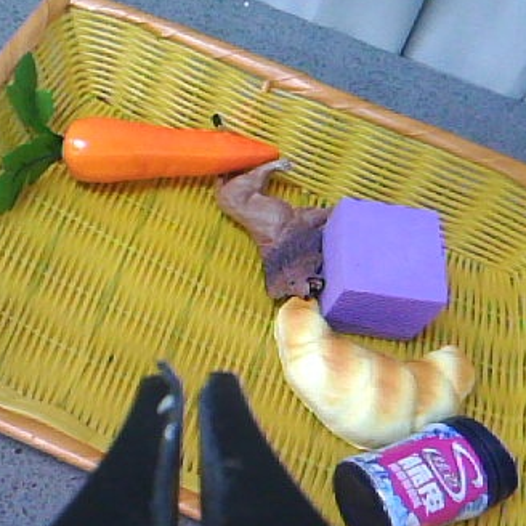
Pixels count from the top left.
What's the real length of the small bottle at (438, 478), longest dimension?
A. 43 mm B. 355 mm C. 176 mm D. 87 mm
D. 87 mm
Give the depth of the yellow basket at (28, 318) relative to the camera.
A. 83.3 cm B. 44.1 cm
B. 44.1 cm
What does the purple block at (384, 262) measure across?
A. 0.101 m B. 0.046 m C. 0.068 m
C. 0.068 m
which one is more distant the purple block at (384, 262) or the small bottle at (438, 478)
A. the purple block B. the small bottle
A. the purple block
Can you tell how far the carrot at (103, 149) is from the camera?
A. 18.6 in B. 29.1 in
A. 18.6 in
